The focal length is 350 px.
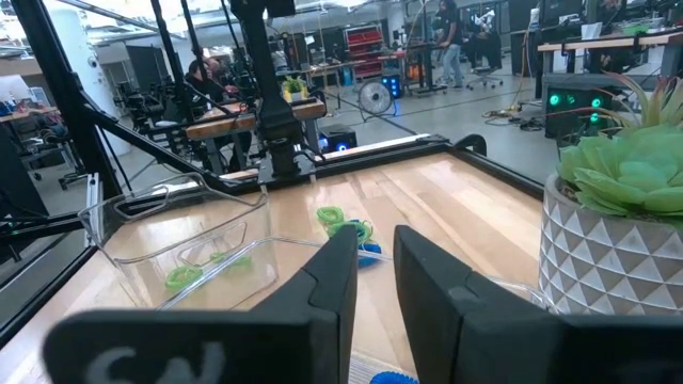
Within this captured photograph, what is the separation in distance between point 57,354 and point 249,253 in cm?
36.6

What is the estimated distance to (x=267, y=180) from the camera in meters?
0.780

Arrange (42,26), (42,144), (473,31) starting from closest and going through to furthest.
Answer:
(42,26) < (42,144) < (473,31)

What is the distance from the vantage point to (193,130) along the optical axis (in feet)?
7.796

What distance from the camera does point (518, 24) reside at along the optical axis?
4.129 m

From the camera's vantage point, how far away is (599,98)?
274.1cm

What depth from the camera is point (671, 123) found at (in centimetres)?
24.6

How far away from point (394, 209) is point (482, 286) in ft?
1.700

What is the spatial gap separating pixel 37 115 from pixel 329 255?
5096 mm

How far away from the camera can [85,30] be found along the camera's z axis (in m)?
3.789

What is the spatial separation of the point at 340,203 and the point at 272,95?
0.860 ft

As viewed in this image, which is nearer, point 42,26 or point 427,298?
point 427,298

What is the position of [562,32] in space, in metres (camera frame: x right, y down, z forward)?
(1.974, -1.427, 3.039)

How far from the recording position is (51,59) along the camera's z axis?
0.626 meters

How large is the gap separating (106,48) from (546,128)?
16.099ft

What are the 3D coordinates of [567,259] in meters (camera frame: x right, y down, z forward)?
(0.169, 0.050, 0.255)

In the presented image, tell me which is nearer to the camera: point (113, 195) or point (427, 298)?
point (427, 298)

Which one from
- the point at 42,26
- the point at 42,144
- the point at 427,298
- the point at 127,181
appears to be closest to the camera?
the point at 427,298

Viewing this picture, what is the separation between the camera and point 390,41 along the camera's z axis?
4532 millimetres

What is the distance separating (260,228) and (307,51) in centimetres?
424.3

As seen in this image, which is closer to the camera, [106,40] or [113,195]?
[113,195]

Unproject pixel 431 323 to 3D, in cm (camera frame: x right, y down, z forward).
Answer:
(1.9, 2.7, 7.0)

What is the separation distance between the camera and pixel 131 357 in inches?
1.38
